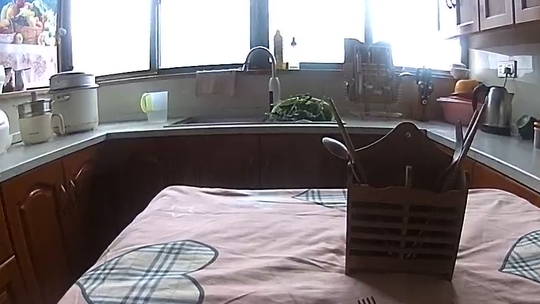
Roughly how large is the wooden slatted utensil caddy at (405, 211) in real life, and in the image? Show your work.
Physical size ≈ 19.0 cm
Edges: (403, 272), (410, 123)
Size in pixels = sqrt((410 - 403)^2 + (272 - 123)^2) = 149 px
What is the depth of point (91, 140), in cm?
139.4
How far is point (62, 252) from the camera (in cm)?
121.4
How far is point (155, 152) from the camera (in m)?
1.55
